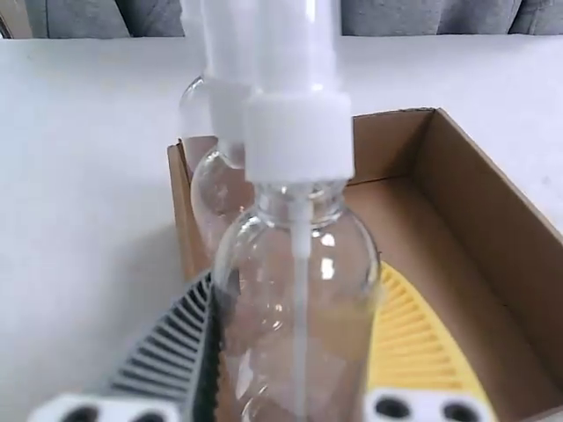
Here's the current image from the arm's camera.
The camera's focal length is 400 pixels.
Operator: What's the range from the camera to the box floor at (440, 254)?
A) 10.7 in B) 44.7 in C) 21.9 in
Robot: A)
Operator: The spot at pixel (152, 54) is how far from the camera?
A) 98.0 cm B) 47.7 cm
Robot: B)
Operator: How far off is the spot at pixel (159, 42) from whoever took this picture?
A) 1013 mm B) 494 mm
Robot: B)
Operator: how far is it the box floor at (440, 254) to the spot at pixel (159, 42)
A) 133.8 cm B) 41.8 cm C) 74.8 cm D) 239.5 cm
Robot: B)
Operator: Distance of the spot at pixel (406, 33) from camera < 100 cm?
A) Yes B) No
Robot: A)
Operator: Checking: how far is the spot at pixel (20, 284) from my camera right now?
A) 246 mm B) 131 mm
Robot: A)
